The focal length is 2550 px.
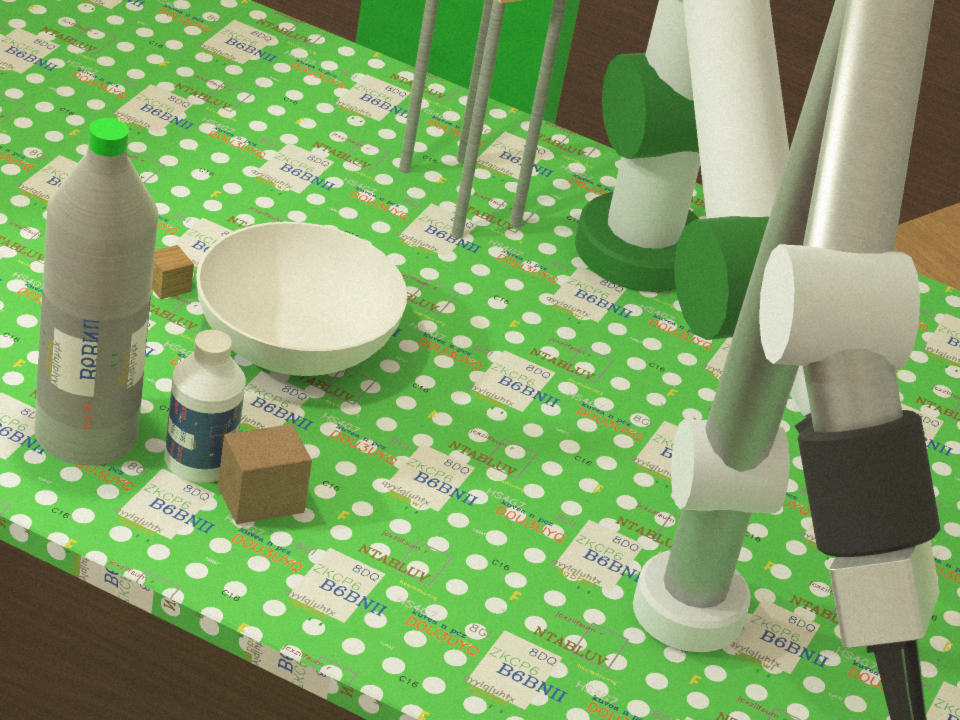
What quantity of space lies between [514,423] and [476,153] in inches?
11.54

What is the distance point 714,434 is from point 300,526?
0.374 m

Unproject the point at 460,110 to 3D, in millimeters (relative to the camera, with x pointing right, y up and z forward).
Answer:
(-20, 260, 2659)

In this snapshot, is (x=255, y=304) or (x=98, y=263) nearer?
(x=98, y=263)

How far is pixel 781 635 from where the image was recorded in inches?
83.19

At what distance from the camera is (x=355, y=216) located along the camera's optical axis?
8.146 feet

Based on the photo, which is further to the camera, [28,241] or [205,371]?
[28,241]

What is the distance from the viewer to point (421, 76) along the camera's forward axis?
8.146ft

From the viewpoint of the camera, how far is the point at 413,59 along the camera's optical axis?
12.687 feet

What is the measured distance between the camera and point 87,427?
83.43 inches

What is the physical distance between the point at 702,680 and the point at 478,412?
355mm

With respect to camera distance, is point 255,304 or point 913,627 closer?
point 913,627

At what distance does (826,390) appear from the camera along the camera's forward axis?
150.9cm

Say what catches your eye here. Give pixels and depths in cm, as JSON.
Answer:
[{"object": "block", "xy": [172, 272], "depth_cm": 232.2}, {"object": "bowl", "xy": [300, 296], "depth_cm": 235.6}]

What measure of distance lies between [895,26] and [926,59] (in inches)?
122.68

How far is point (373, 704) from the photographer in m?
1.994

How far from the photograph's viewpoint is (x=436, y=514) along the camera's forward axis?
85.21 inches

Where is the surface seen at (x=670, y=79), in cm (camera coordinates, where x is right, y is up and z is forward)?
(17.4, 25.7, 233.9)
